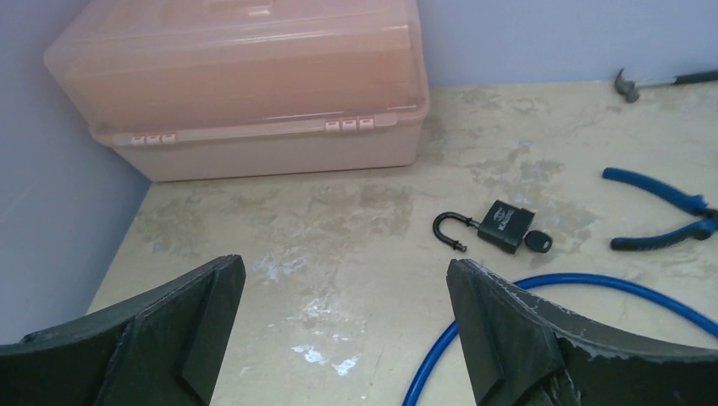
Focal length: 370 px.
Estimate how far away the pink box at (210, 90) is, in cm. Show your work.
Real size ≈ 41.3 cm
Endpoints: (63, 90), (428, 90)
Apparent size = 428 − 63 = 365 px
Distance from the camera = focal length × real size / apparent size = 370 × 41.3 / 365 = 41.9 cm
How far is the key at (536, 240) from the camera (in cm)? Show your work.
Real size ≈ 3.0 cm
Endpoints: (525, 237), (551, 246)
Apparent size = √((551 − 525)² + (246 − 237)²) = 28 px
Distance from the camera = focal length × real size / apparent size = 370 × 3.0 / 28 = 39.6 cm
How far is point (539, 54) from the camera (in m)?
0.565
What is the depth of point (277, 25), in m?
0.372
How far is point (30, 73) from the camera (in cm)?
40.6
